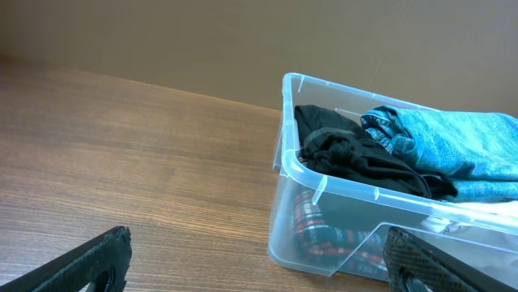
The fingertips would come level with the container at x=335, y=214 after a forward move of 10 cm.
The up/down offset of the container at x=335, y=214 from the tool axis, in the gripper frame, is 8 cm down.
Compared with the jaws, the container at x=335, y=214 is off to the right.
